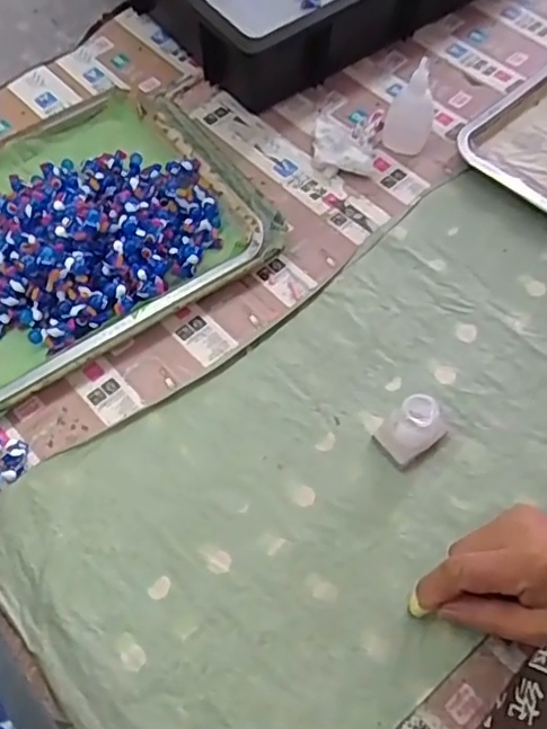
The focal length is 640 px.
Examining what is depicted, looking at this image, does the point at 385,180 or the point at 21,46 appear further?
the point at 21,46

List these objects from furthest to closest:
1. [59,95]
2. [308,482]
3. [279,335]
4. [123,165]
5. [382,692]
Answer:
1. [59,95]
2. [123,165]
3. [279,335]
4. [308,482]
5. [382,692]

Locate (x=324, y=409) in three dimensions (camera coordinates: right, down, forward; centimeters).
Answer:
(4.1, 3.7, 52.6)

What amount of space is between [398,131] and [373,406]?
0.29 meters

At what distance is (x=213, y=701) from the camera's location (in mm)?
414

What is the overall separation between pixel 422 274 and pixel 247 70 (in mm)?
262

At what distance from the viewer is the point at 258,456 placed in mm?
504

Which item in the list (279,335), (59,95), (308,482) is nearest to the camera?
(308,482)

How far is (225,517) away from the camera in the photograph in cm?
47.9

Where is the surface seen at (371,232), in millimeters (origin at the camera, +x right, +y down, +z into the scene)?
(90, -122, 620)

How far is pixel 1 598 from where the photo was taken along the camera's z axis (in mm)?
442

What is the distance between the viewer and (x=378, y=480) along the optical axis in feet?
1.64

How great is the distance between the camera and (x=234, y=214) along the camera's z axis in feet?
1.97

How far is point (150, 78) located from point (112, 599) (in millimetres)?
556

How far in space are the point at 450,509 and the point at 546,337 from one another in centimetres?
18.0

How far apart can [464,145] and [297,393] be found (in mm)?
303

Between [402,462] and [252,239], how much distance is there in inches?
9.37

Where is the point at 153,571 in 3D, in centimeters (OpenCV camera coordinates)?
(-8.8, 15.2, 45.6)

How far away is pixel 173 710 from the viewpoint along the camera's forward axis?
16.12 inches

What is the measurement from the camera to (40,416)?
0.52 meters

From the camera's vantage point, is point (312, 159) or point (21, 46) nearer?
point (312, 159)

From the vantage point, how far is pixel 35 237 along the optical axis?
0.55 meters

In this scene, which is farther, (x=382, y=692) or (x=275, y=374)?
(x=275, y=374)
